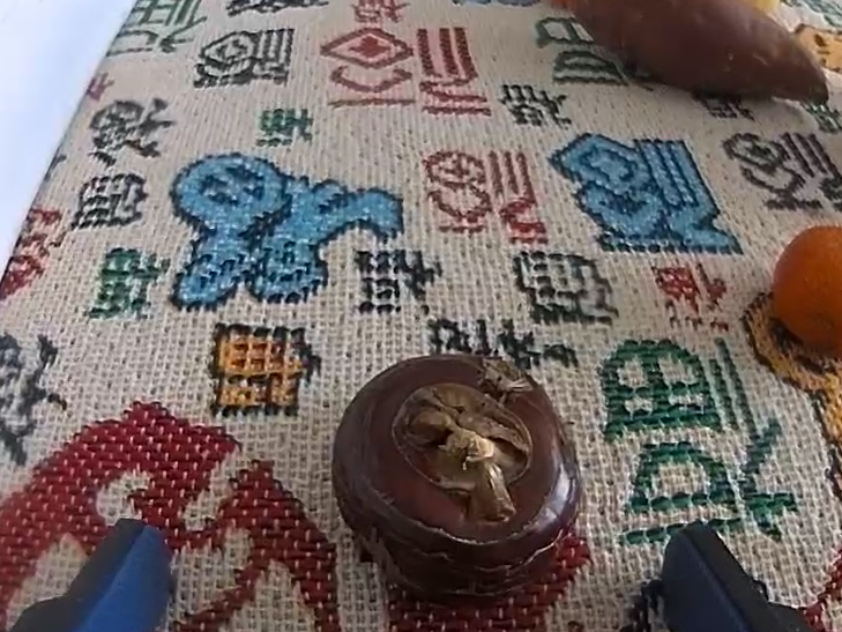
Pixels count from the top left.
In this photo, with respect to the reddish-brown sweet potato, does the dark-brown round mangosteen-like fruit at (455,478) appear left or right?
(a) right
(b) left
(b) left
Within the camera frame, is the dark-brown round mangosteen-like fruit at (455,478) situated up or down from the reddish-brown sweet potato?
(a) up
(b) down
(b) down
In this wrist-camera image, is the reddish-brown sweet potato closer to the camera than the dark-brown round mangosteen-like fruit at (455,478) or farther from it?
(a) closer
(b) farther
(b) farther
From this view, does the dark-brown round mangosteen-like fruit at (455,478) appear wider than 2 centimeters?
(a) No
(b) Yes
(b) Yes
